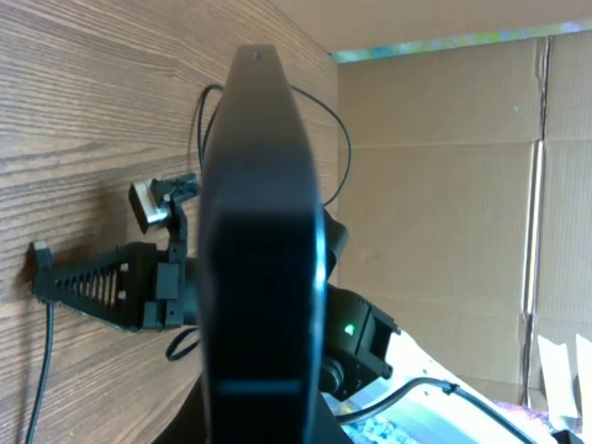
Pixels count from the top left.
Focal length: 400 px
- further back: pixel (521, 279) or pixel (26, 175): Pixel (521, 279)
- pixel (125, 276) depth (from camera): 29.9cm
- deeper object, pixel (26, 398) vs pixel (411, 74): Pixel (411, 74)
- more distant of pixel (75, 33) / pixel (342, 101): Pixel (342, 101)
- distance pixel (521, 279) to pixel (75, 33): 95.7cm
